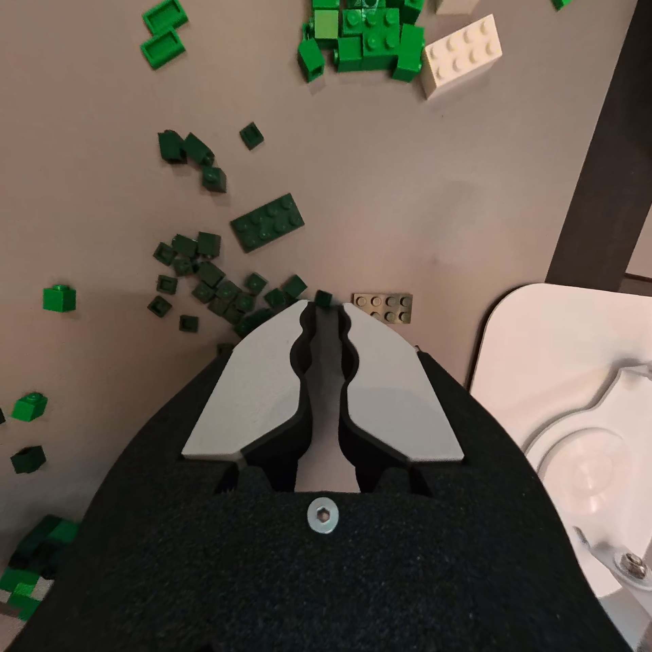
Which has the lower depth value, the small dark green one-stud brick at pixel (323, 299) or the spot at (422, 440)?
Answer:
the spot at (422, 440)
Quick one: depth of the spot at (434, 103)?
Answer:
approximately 13.0 centimeters
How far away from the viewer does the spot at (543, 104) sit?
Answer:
approximately 13.5 centimeters
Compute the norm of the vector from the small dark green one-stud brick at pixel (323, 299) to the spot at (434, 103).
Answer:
approximately 10.7 centimeters
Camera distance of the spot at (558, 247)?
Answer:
approximately 15.2 centimeters
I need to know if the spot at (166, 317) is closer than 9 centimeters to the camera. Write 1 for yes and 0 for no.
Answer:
0
